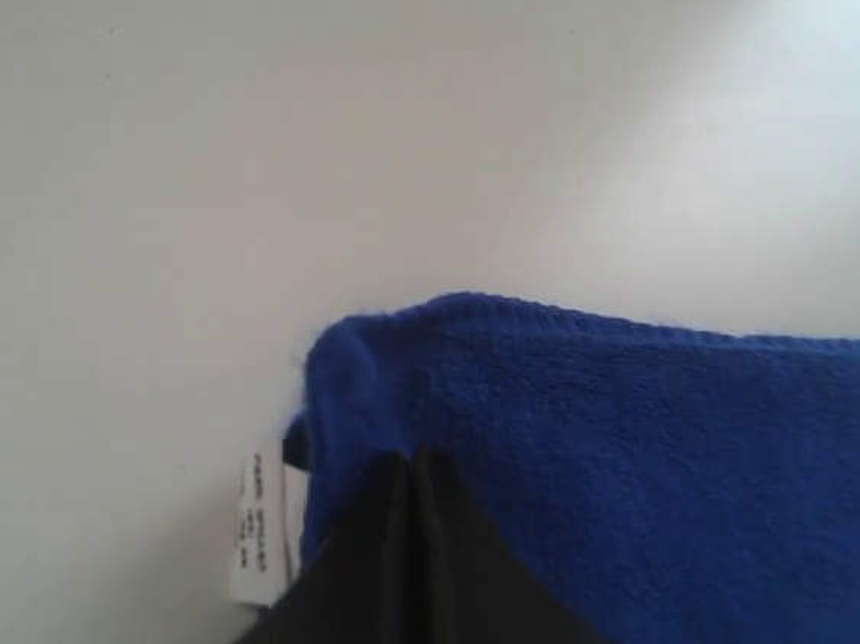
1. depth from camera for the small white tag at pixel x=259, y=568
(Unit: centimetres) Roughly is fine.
14 centimetres.
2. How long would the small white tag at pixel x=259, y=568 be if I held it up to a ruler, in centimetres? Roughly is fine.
3 centimetres.
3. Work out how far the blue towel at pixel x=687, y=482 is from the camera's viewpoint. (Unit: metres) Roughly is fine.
0.15 metres.
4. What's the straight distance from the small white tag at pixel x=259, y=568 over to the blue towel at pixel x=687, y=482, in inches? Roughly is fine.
3 inches.
